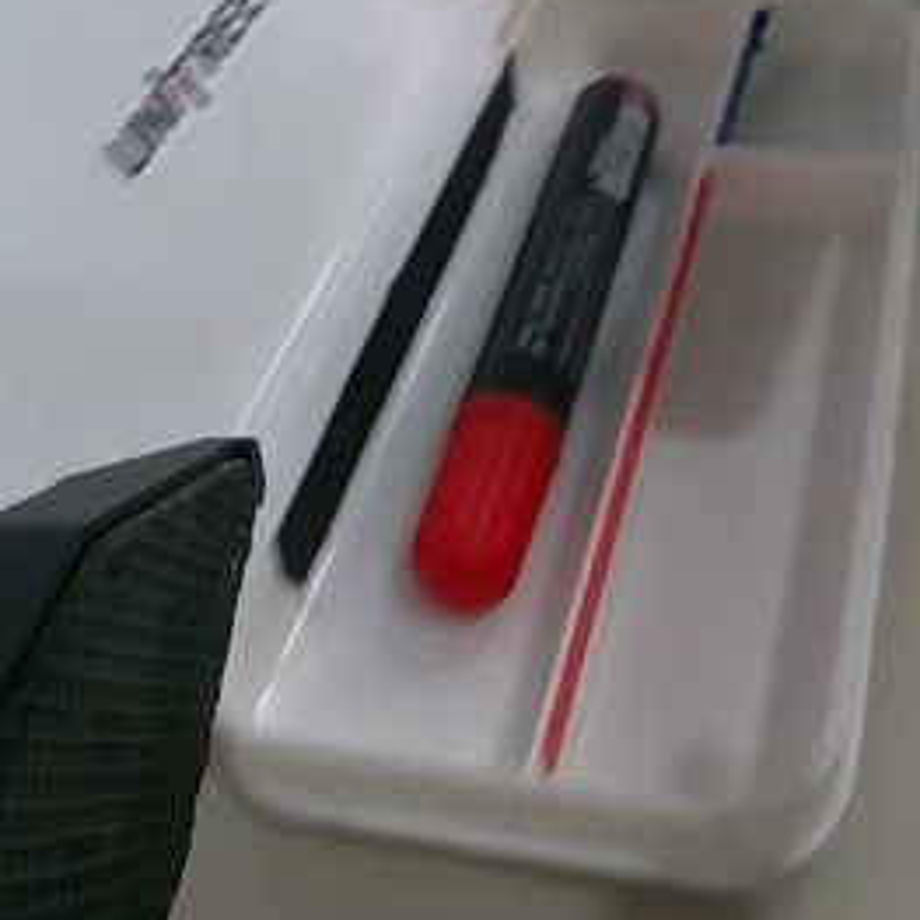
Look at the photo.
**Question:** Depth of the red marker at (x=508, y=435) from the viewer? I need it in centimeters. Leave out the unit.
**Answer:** 22.0

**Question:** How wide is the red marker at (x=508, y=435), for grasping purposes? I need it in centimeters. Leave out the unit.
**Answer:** 1.7

